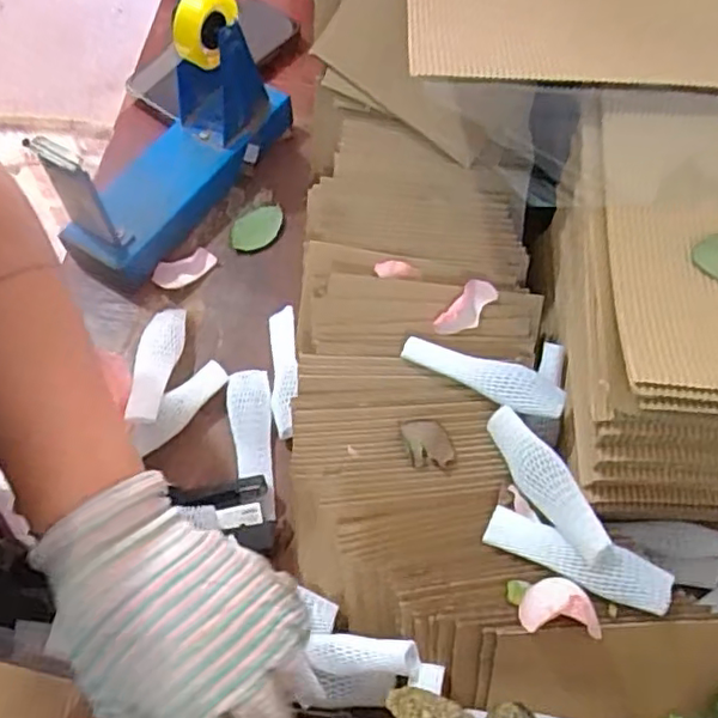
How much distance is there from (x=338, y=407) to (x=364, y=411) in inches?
0.64

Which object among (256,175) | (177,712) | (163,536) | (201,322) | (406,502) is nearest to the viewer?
(177,712)

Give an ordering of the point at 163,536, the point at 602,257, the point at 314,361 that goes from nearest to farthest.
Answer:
the point at 163,536 → the point at 602,257 → the point at 314,361

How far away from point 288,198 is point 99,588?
0.36 metres

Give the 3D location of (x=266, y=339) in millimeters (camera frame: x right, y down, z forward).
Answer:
(-67, -14, 510)

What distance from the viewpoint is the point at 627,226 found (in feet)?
1.20

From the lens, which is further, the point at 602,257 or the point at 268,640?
the point at 602,257

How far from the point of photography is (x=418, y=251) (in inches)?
18.86

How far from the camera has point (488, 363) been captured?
420 mm

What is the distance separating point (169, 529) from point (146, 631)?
4.8 cm

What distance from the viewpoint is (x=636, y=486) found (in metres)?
0.36

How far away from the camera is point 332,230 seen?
491 millimetres

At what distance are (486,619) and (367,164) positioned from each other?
316mm

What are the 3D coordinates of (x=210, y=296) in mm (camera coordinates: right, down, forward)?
(-111, -47, 527)

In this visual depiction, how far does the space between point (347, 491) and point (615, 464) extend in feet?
0.48

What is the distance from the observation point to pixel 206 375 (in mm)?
475

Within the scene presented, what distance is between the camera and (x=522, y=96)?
402mm

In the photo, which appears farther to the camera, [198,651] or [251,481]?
[251,481]

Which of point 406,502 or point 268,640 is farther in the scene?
point 406,502

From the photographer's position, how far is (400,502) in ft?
1.31

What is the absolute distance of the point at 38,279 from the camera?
0.32 metres

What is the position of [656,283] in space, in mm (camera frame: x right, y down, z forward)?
(150, -38, 355)

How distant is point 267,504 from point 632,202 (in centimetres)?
27.7
